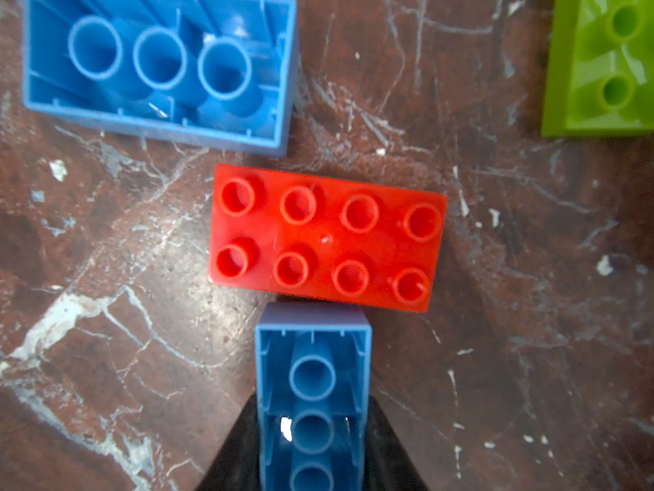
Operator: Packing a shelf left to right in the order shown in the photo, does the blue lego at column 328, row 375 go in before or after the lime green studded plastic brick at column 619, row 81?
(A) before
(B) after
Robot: A
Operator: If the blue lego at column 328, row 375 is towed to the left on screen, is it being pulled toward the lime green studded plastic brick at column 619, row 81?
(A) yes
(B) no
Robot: B
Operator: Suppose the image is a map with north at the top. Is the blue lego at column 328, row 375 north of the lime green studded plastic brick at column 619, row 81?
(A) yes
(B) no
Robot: B
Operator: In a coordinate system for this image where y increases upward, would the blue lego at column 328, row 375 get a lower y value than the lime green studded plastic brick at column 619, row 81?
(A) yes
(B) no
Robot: A
